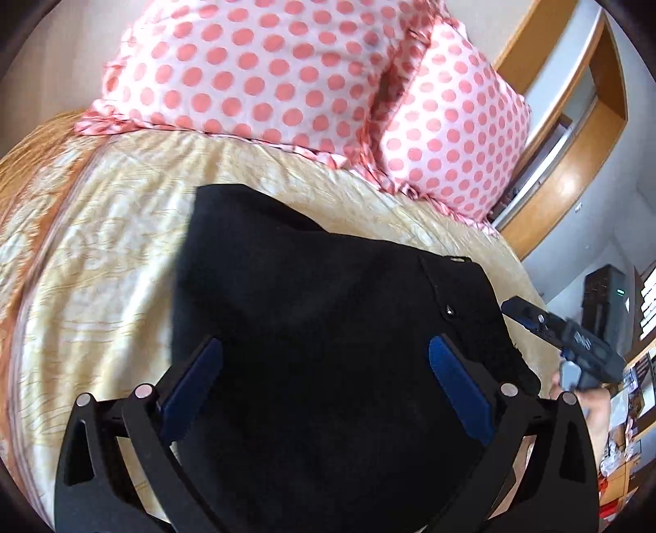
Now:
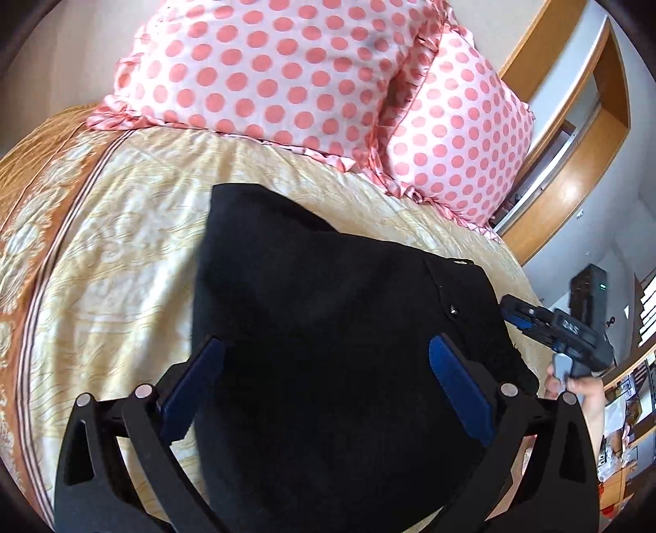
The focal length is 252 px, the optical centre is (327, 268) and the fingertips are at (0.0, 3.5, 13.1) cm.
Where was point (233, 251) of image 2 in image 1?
[218, 252]
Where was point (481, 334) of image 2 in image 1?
[479, 331]
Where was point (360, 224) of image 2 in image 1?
[352, 223]
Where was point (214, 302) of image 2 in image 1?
[195, 308]
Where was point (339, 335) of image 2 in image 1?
[328, 335]
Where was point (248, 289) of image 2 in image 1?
[234, 290]
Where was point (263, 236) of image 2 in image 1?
[249, 237]
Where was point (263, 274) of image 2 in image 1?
[249, 274]
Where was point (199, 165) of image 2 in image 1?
[185, 167]
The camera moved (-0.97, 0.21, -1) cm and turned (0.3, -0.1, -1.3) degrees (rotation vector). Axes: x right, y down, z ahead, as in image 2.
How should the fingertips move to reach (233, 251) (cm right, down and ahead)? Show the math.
Match in image 1: (218, 252)
Lens distortion: too large to triangulate
Estimated depth ≈ 15.8 cm
Right of the camera ≈ -6.2 cm
Down from the camera ≈ -1.1 cm
From the fingertips = (right, down, depth) - fingertips = (-6.2, -1.1, 15.8) - (0.0, 3.5, 13.1) = (-6.2, -4.6, 2.7) cm
Would closing now pinch that exact spot? no
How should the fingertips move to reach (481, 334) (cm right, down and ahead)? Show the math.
Match in image 1: (479, 331)
Lens distortion: too large to triangulate
Estimated depth ≈ 20.3 cm
Right of the camera ≈ 14.8 cm
Down from the camera ≈ 6.4 cm
From the fingertips = (right, down, depth) - fingertips = (14.8, 6.4, 20.3) - (0.0, 3.5, 13.1) = (14.8, 2.9, 7.2) cm
Would closing now pinch that exact spot? no
